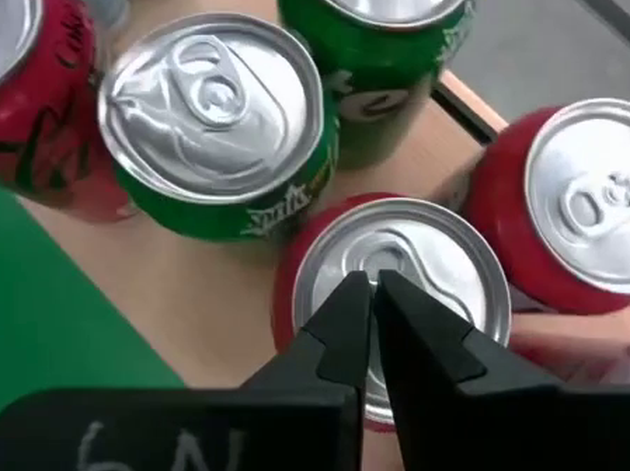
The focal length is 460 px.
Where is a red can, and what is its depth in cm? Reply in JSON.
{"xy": [588, 210], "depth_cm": 12.2}
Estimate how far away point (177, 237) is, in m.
0.228
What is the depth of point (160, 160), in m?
0.112
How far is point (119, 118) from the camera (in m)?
0.113
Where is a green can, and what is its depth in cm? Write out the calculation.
Pixel: (218, 119)
Edge pixels: (102, 134), (336, 119)
Span in the image = sqrt((336 - 102)**2 + (134 - 119)**2) = 234 px
True span ~ 5.9 cm
Depth = focal length * true span / span in the image = 460 * 5.9 / 234 = 11.6 cm
